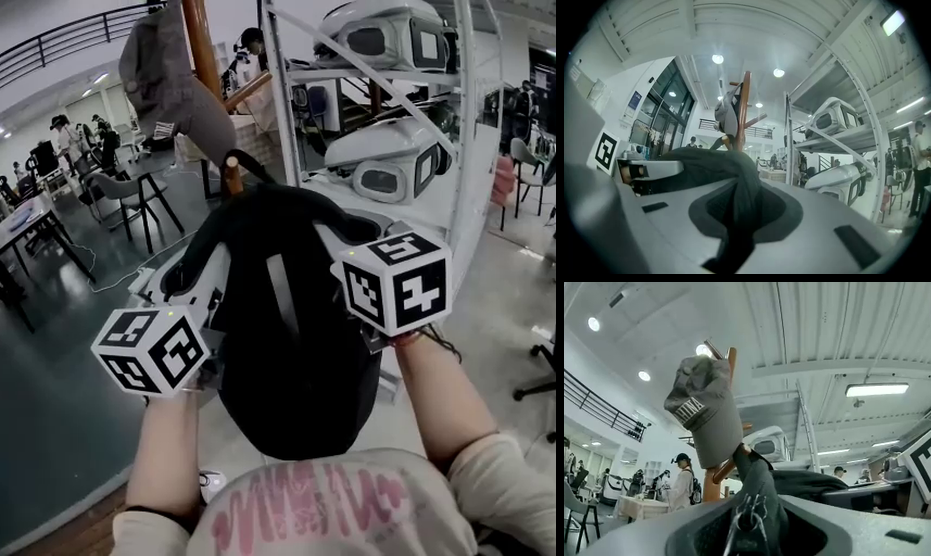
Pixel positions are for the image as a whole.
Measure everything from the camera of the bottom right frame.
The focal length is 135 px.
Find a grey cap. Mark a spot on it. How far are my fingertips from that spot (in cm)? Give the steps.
Where the fingertips would meet: at (763, 492), depth: about 11.0 cm
Grey cap: at (705, 414), depth: about 21.5 cm
Forward = object depth - fingertip depth = 21.5 - 11.0 = 10.5 cm
Right of the fingertips: about -8.8 cm
Down from the fingertips: about -7.9 cm
Straight-line distance = sqrt(forward^2 + right^2 + down^2) = sqrt(10.5^2 + (-8.8)^2 + (-7.9)^2) = 15.8 cm
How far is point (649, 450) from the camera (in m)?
4.231
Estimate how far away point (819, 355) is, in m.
1.583
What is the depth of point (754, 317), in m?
1.204
